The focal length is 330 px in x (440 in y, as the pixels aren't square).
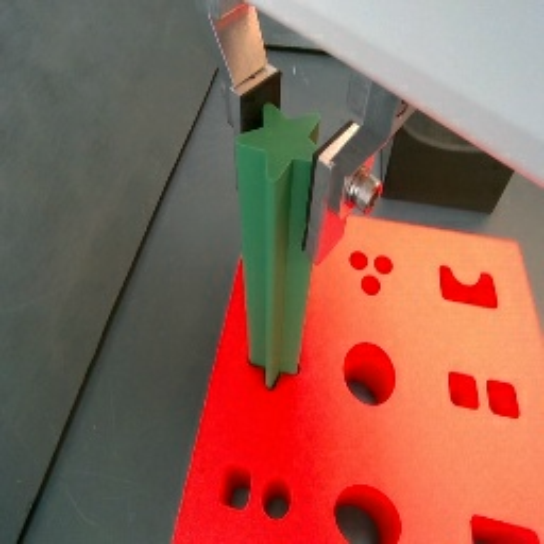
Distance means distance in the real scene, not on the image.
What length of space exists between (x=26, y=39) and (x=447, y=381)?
39.8 cm

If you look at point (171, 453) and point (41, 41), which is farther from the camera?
point (41, 41)

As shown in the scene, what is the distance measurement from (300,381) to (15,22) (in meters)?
0.326

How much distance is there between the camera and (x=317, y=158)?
111 mm

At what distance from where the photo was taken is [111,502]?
0.813ft

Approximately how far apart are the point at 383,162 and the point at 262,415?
0.275 m

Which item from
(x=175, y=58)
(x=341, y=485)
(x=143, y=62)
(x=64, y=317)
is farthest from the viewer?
(x=175, y=58)

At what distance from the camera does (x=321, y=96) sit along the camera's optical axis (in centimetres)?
47.1

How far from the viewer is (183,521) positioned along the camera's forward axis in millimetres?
196

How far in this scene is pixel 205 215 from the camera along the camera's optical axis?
0.378 m

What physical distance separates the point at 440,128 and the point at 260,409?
349 millimetres

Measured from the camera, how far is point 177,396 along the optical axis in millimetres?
283

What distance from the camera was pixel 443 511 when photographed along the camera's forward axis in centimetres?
19.2

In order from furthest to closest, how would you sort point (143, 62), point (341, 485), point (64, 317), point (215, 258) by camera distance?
point (143, 62) > point (215, 258) > point (64, 317) > point (341, 485)

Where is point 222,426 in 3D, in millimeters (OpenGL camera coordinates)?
(-29, -76, -221)

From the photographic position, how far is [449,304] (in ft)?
0.831

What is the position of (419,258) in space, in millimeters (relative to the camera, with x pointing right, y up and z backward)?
(128, 10, -275)

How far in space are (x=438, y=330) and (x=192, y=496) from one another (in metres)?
0.191

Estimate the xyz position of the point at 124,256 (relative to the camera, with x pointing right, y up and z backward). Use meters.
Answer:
(-0.146, 0.014, -0.344)

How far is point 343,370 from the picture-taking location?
23.4cm

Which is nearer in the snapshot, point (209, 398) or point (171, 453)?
point (209, 398)

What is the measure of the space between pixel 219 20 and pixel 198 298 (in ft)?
0.768

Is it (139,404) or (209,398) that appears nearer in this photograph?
(209,398)
